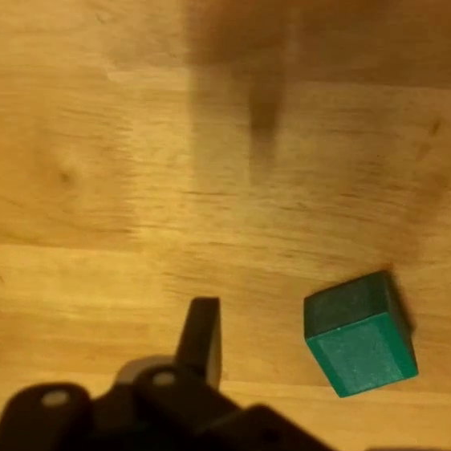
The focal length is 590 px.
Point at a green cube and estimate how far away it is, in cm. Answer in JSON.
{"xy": [358, 330], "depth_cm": 23.9}
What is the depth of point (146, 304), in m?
0.268
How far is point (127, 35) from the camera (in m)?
0.203
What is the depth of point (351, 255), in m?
0.249
